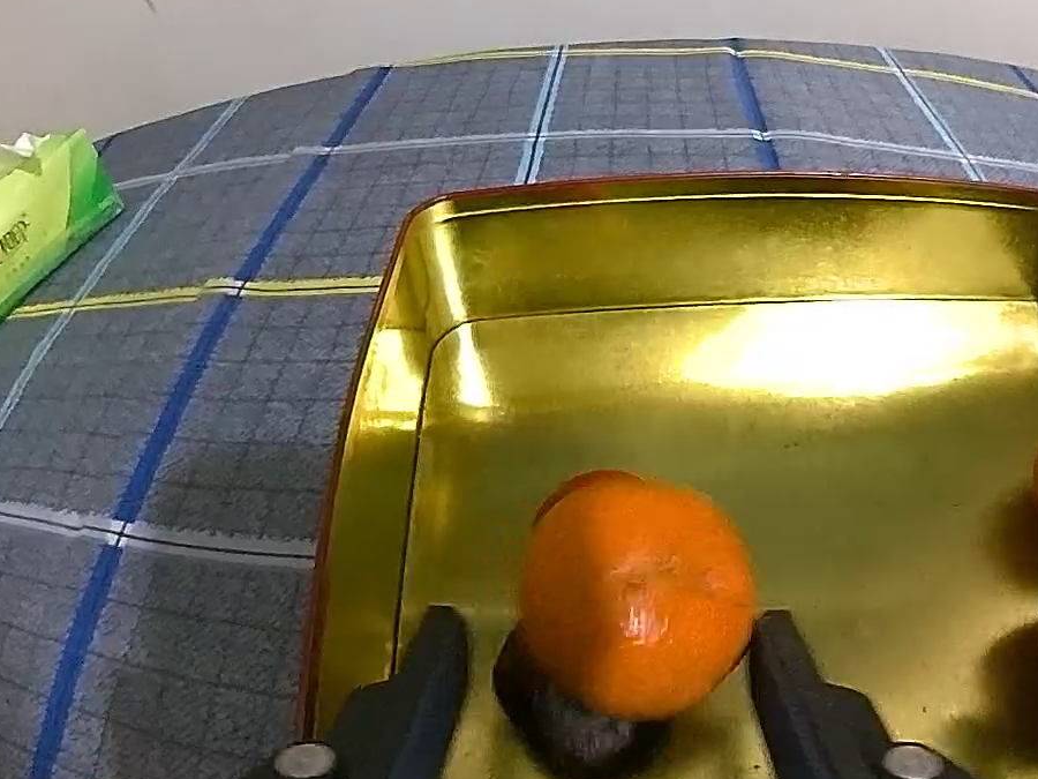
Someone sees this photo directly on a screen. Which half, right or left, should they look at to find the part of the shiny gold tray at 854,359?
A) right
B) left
A
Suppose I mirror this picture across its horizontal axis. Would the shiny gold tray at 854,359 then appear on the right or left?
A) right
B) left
A
